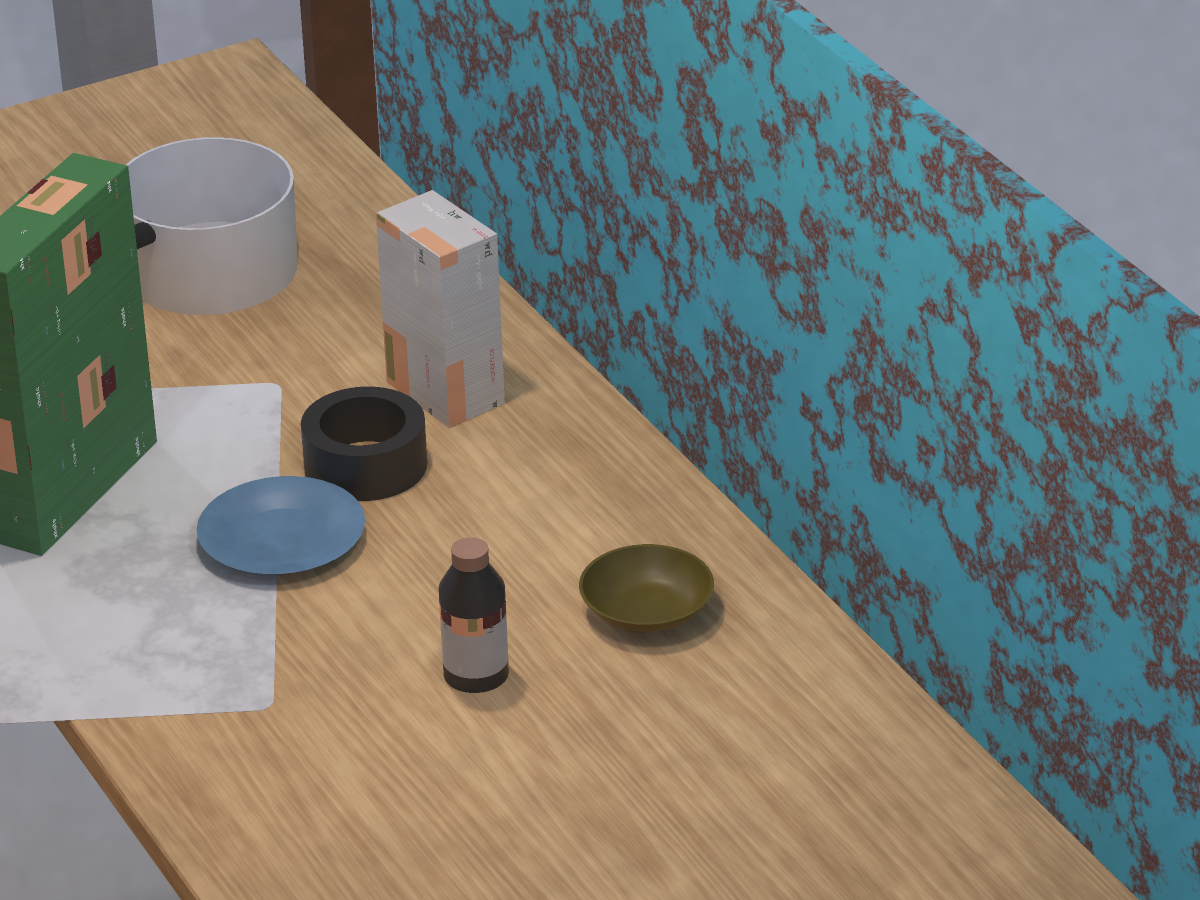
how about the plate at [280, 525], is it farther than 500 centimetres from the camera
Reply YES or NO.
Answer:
NO
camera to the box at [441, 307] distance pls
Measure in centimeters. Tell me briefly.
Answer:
353 centimetres, roughly.
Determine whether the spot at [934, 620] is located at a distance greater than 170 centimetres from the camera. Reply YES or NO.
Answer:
YES
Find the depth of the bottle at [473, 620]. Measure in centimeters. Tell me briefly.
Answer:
324 centimetres from the camera.
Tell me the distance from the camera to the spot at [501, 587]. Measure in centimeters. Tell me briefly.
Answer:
Approximately 325 centimetres.
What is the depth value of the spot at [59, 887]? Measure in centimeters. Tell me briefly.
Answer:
About 421 centimetres.
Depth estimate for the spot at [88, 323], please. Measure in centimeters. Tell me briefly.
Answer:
Around 343 centimetres.
